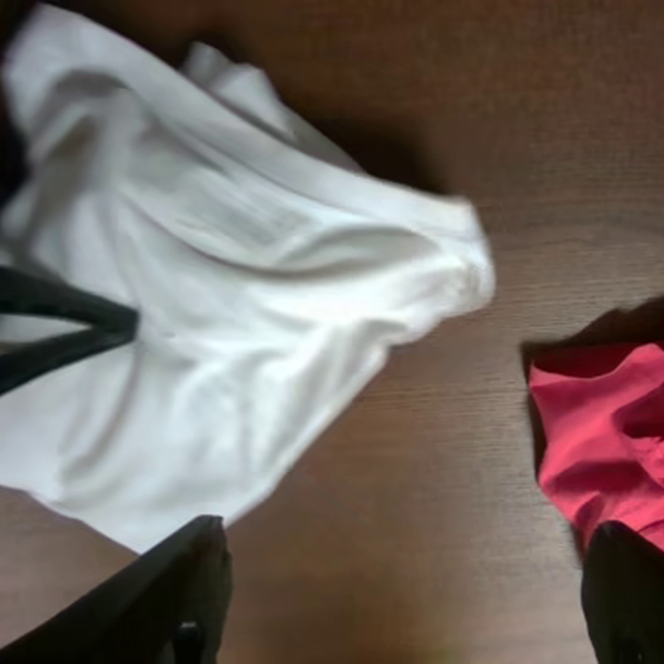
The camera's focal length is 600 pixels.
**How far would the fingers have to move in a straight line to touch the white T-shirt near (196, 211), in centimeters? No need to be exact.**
18 cm

